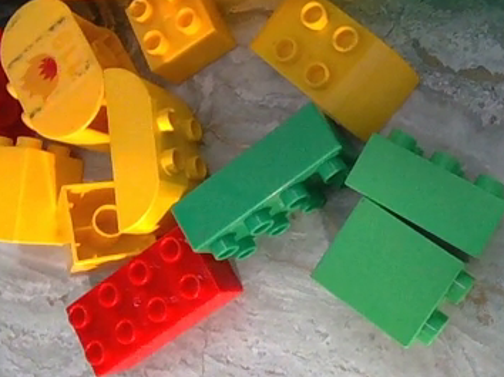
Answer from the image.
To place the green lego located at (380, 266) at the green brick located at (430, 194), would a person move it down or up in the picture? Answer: Up.
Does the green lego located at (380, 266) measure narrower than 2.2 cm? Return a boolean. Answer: False
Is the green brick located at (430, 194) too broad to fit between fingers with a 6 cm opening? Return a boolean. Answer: False
